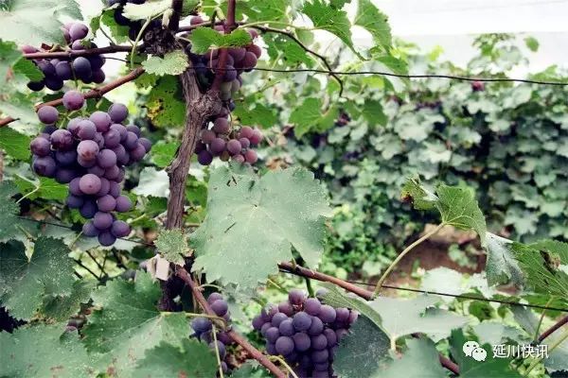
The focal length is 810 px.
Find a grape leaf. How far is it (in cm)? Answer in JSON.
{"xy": [258, 224], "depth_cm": 79.4}
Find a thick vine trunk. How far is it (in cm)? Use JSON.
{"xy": [188, 142], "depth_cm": 88.5}
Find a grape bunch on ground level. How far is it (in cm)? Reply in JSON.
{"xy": [90, 163], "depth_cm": 85.4}
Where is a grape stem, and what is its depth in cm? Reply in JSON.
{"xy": [402, 256], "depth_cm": 89.7}
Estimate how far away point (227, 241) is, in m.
0.785
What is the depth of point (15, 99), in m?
0.762
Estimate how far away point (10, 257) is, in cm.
88.5
